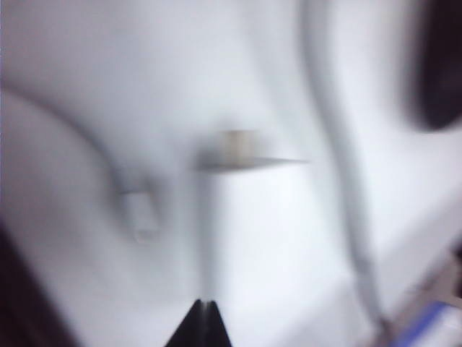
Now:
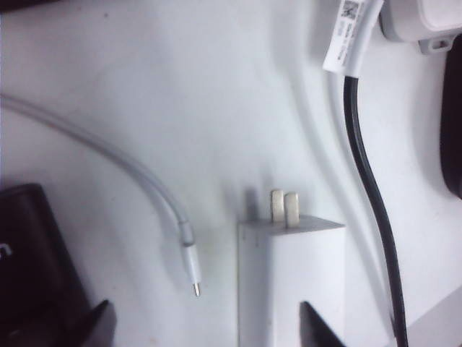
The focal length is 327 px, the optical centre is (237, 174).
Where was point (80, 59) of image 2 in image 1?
out of view
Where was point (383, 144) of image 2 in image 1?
[353, 78]
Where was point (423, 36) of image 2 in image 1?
out of view
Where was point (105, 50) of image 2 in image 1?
out of view
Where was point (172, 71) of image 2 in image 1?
out of view
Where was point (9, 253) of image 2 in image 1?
out of view
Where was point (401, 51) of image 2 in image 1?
out of view
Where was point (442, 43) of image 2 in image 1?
out of view
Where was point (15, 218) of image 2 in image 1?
out of view
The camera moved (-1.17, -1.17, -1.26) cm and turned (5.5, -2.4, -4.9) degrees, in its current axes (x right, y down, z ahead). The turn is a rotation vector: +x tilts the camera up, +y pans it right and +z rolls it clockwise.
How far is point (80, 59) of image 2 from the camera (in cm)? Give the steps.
Same point in image 1: out of view, so can't triangulate
Depth ~ 12.4 cm
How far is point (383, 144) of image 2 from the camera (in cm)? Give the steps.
Same point in image 1: (353, 78)
Lens distortion: small
With the camera's turn undone = (353, 78) rotated by (-5.5, 2.4, 4.9) degrees = (372, 121)
Disparity in y = 121 - 144 = -23 px
Pixels from centre = 121 - 174 = -53 px
Depth = (focal length * move down - pixels from centre * move ahead) / disparity = (327 * (-1.17) - (-53) * (-1.26)) / (-23) = (-382.59 - 66.78) / (-23) = -449.37 / (-23) = 19.5 cm
